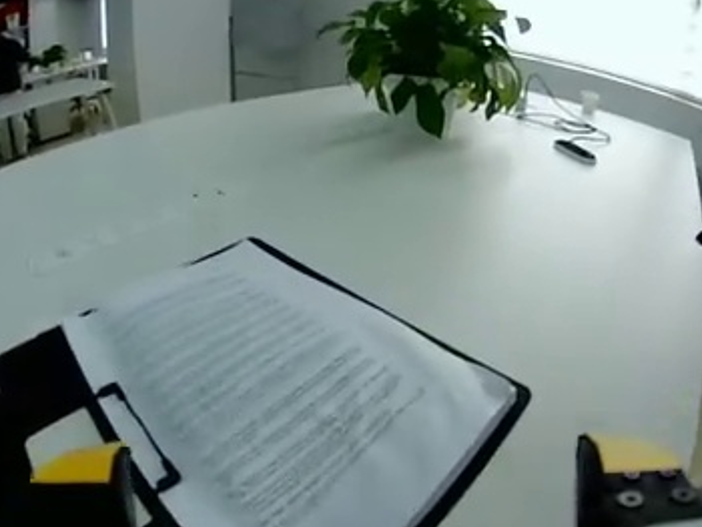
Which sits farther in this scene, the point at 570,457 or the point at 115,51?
the point at 115,51

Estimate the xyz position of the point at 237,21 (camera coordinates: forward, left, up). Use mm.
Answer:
(3126, 987, 2092)

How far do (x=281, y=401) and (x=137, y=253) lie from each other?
0.264m

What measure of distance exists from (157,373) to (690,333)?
0.476m

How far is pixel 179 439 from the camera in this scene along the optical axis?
0.222 metres

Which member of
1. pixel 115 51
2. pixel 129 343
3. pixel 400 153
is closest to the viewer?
pixel 129 343

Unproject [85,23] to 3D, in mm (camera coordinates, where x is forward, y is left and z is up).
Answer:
(4933, 4264, 3808)

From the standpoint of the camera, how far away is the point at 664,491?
6.3cm

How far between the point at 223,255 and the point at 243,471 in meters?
0.241

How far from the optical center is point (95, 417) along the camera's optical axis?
0.755 feet

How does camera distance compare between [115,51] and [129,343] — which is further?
[115,51]

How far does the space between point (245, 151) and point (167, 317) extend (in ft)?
1.560

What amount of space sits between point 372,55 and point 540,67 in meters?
1.704

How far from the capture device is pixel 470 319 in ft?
1.124

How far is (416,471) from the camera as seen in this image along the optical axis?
0.210 metres

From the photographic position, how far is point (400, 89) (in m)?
0.724

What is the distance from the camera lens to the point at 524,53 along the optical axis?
1.998m

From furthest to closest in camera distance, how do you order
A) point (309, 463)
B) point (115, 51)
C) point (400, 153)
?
point (115, 51) → point (400, 153) → point (309, 463)

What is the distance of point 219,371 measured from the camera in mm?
271

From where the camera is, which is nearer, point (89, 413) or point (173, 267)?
point (89, 413)

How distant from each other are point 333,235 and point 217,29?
276.9 centimetres

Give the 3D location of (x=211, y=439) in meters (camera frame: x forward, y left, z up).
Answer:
(0.224, 0.082, -0.104)

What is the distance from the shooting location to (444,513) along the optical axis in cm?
19.8
